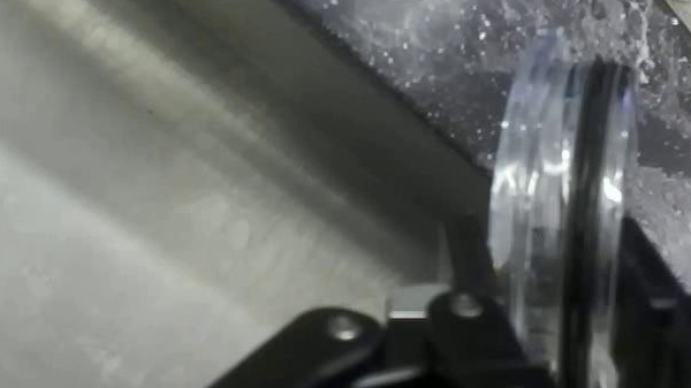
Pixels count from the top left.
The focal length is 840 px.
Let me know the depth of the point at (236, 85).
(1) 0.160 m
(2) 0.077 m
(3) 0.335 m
3

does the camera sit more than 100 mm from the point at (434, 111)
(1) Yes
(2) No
1

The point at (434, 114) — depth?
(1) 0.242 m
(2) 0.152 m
1

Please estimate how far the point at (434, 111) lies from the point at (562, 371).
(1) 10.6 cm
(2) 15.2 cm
1

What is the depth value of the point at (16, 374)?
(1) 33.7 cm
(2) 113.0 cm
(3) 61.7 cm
1

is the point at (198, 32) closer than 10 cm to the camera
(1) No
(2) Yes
1

